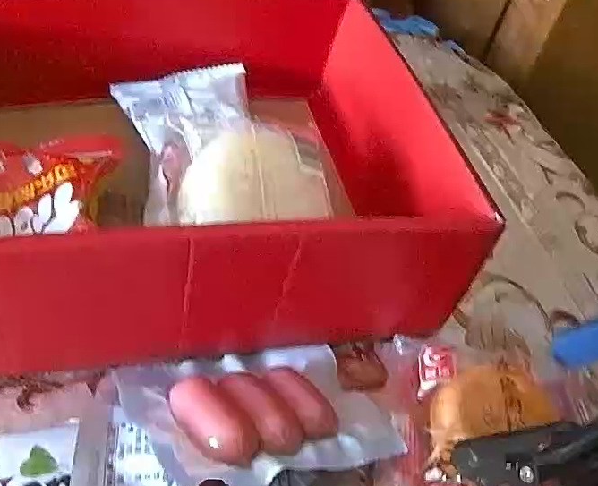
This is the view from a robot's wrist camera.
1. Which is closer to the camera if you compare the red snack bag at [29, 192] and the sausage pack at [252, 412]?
the sausage pack
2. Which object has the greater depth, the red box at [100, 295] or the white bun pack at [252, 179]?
the white bun pack
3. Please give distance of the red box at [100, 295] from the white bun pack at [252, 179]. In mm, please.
74 mm
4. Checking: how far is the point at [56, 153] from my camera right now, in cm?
27.2 cm
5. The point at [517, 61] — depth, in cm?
52.2 cm
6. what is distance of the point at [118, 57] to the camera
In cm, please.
34.1 cm
